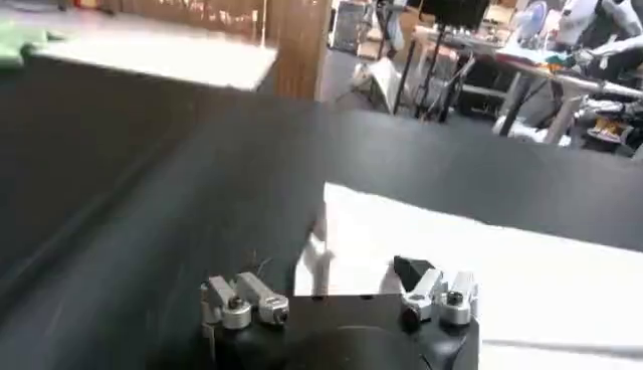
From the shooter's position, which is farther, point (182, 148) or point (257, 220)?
point (182, 148)

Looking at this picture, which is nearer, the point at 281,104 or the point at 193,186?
the point at 193,186

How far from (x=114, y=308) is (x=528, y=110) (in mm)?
3609

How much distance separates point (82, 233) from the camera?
0.234m

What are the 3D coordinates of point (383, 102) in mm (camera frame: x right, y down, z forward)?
(729, -940, 3755)

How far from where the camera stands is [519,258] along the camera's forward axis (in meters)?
0.279

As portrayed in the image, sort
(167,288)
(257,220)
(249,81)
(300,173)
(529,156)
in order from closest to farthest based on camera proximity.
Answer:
(167,288) → (257,220) → (300,173) → (529,156) → (249,81)

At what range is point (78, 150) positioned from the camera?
32.5cm

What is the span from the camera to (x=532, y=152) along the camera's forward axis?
52.4 cm

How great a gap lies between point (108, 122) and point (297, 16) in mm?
763

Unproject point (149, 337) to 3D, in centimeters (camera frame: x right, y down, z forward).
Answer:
(-9.3, 8.3, 18.0)

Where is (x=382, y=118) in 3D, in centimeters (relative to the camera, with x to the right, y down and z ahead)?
(10.5, -11.1, 55.0)

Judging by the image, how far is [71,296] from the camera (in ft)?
0.633

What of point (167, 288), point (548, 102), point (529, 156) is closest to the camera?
point (167, 288)

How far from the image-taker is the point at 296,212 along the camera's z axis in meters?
0.297

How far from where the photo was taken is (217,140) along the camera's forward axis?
390 mm

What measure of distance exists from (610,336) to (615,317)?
0.023 m

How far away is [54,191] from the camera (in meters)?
0.267

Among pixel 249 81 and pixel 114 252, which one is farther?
pixel 249 81

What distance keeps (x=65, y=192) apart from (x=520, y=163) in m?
0.541

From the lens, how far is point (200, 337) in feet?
0.607

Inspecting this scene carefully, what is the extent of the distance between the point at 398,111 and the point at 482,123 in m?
1.024

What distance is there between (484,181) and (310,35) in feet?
2.422
